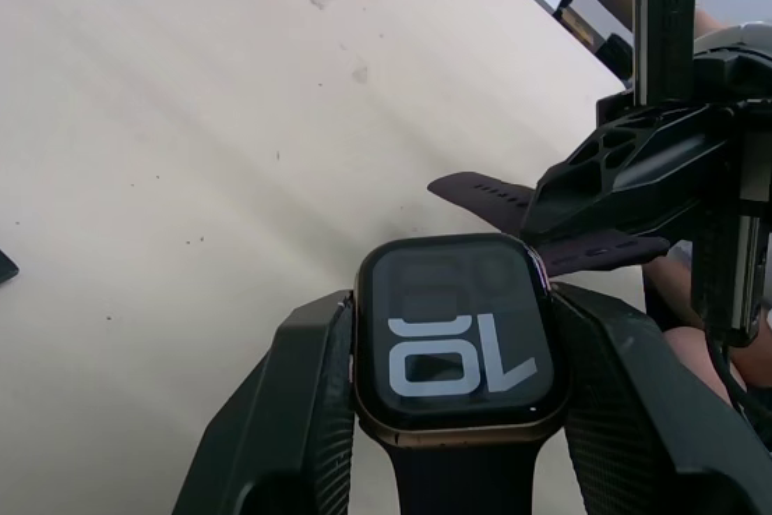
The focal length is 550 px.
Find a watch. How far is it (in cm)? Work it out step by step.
Position in the image: (459, 370)
Endpoints: (356, 409), (563, 409)
Span in pixels = 563 − 356 = 207 px
Physical span ≈ 3.1 cm
Depth = focal length × physical span / span in pixels = 550 × 3.1 / 207 = 8.2 cm
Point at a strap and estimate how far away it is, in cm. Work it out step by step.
Position in the image: (465, 498)
Endpoints: (401, 514), (531, 514)
Span in pixels = 531 − 401 = 130 px
Physical span ≈ 2.0 cm
Depth = focal length × physical span / span in pixels = 550 × 2.0 / 130 = 8.5 cm
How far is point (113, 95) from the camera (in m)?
0.199
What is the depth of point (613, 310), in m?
0.081
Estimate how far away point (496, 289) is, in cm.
9.6
